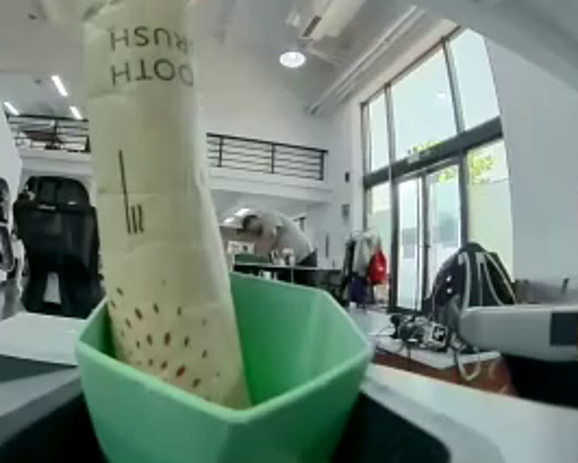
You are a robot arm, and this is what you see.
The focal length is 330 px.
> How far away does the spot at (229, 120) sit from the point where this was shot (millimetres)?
It's roughly 6842 millimetres from the lens.
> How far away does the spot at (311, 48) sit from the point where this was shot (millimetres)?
It's roughly 6101 millimetres from the lens.
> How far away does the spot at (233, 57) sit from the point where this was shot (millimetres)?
It's roughly 6782 millimetres from the lens.
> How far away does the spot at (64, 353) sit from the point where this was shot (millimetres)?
It's roughly 663 millimetres from the lens.
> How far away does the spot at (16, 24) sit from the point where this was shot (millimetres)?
It's roughly 4810 millimetres from the lens.
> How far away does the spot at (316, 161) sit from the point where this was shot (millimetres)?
It's roughly 7487 millimetres from the lens.
